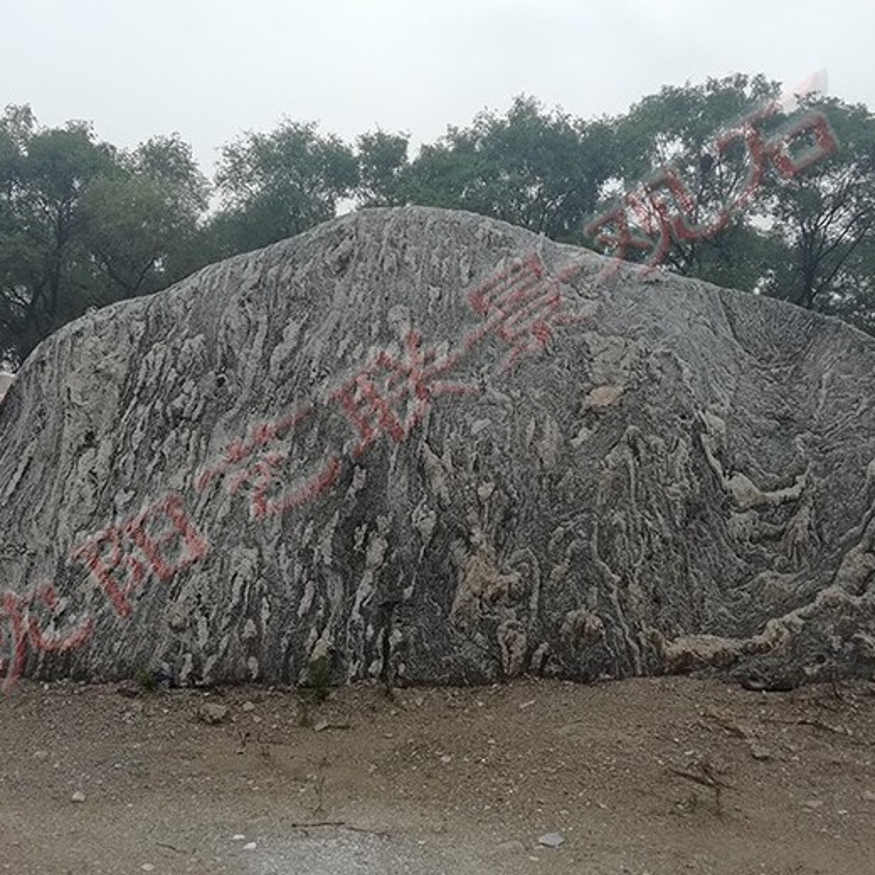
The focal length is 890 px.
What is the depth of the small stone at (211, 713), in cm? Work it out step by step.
Edge pixels: (196, 713), (229, 713)
Physical size ≈ 18.1 cm
Apparent size = 229 - 196 = 33 px
Depth = focal length * physical size / apparent size = 890 * 18.1 / 33 = 488.2 cm
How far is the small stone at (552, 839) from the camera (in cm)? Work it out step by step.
Edge pixels: (537, 840), (564, 839)
Physical size ≈ 11.3 cm
Apparent size = sqrt((564 - 537)^2 + (840 - 839)^2) = 27 px
Depth = focal length * physical size / apparent size = 890 * 11.3 / 27 = 372.5 cm
